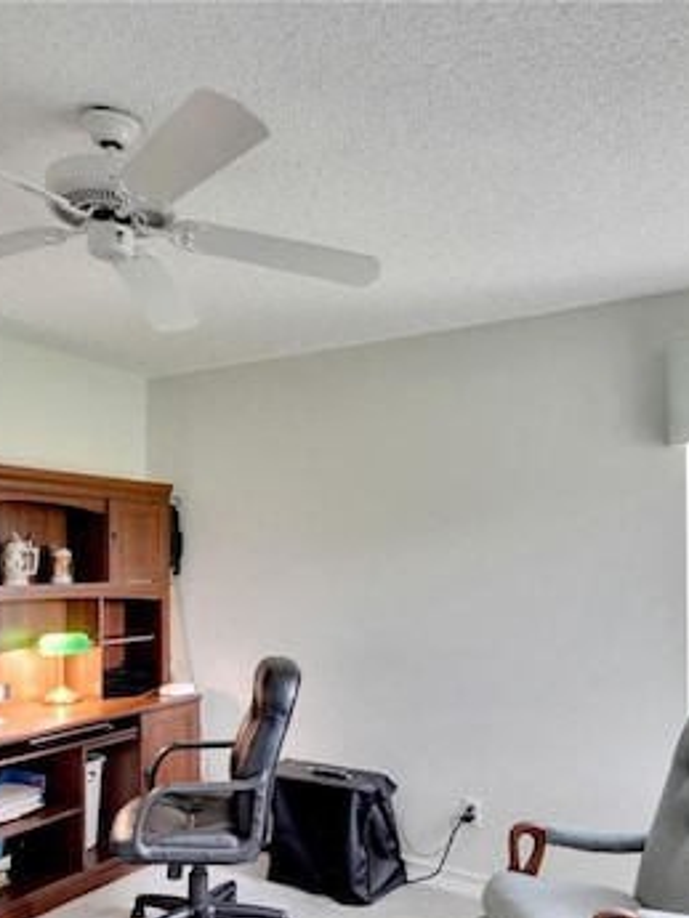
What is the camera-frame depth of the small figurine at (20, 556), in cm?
331.0
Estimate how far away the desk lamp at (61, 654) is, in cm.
342.2
